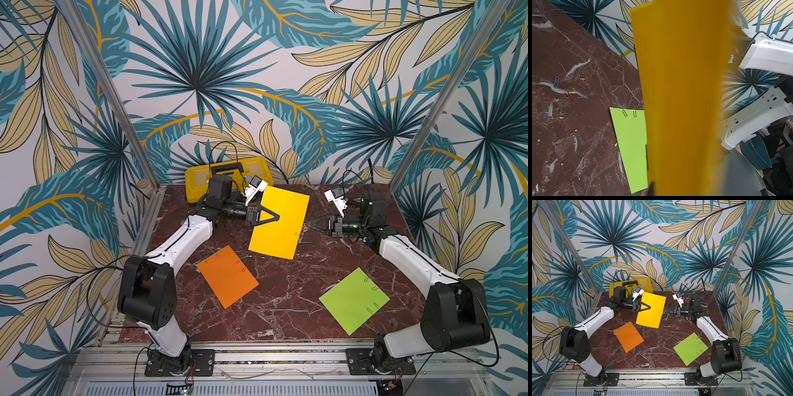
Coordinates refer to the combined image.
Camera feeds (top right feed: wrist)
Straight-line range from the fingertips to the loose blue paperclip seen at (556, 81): 0.431 m.
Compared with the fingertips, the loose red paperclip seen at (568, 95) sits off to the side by 0.220 m left.
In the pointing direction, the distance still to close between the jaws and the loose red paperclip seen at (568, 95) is 0.321 m.
